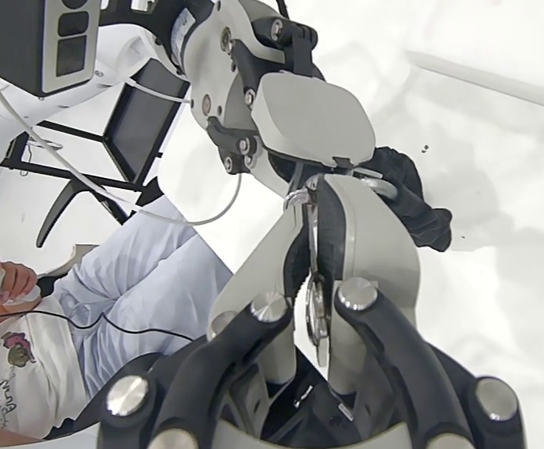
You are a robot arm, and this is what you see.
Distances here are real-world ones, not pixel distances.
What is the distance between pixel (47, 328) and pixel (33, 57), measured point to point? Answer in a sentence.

In the real scene, pixel (47, 328) and pixel (33, 57) are separated by 81.5cm, point to point.

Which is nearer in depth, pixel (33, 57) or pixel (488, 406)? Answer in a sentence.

Comparing pixel (33, 57) and pixel (488, 406), the smaller distance from the camera belongs to pixel (488, 406).

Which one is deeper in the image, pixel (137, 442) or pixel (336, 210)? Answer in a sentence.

Of pixel (336, 210) and pixel (137, 442), the more distant from the viewpoint is pixel (336, 210).

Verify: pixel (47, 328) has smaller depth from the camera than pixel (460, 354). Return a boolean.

False

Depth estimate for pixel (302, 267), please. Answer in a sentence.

In this image, the depth of pixel (302, 267) is roughly 11.5cm.

